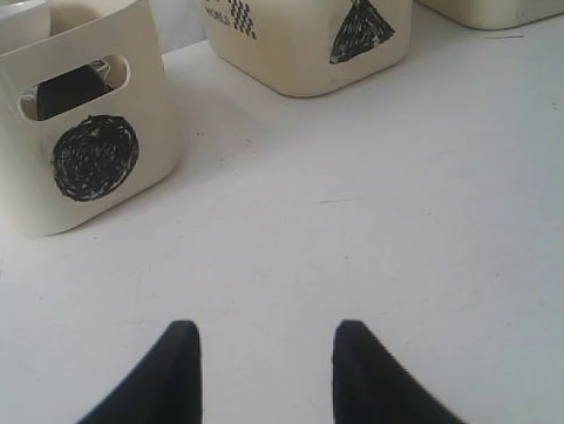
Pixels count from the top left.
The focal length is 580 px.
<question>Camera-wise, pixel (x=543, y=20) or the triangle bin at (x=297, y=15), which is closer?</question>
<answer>triangle bin at (x=297, y=15)</answer>
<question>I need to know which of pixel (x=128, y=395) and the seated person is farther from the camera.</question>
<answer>not in frame</answer>
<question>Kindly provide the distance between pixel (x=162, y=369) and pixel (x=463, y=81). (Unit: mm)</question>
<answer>493</answer>
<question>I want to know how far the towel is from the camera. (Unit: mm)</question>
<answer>not found</answer>
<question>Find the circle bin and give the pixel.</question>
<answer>(x=39, y=106)</answer>
